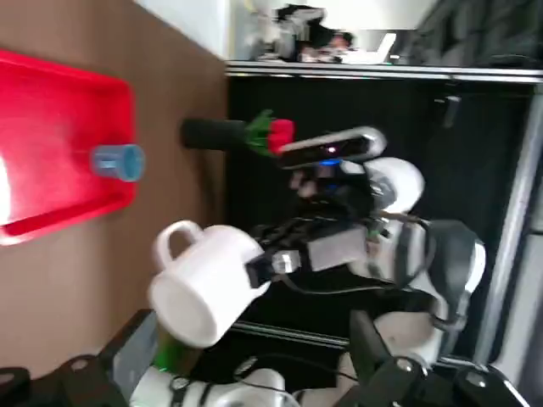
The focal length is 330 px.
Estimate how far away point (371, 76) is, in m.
1.238
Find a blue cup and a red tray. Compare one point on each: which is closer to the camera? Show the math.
Blue cup: at (121, 161), depth ≈ 65.8 cm
Red tray: at (61, 110), depth ≈ 56.5 cm
Comparison: 56.5 < 65.8
Answer: red tray
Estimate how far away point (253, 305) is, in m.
1.550
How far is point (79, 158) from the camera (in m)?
0.617
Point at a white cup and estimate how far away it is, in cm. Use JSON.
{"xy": [202, 292], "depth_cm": 32.2}
